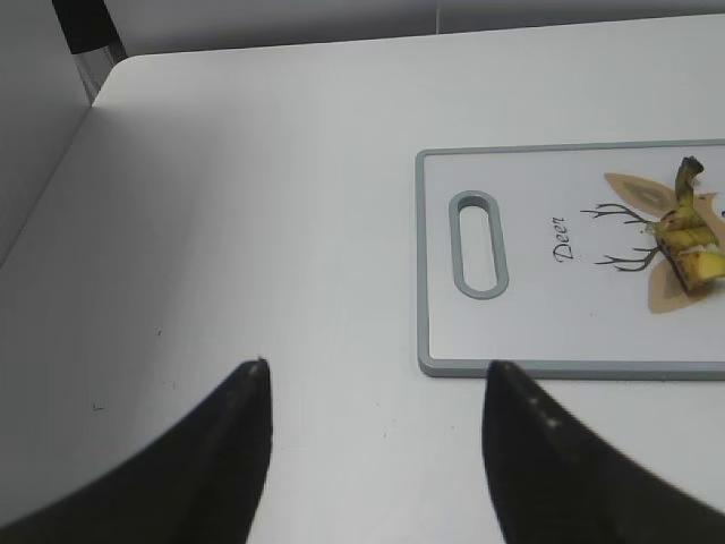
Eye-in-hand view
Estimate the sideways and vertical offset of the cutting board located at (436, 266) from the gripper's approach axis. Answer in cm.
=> Right 5.0 cm, then down 8.7 cm
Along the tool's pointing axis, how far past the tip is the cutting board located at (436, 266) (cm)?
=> 29.8 cm
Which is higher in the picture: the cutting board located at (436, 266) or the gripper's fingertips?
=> The cutting board located at (436, 266)
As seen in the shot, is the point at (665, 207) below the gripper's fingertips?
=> No
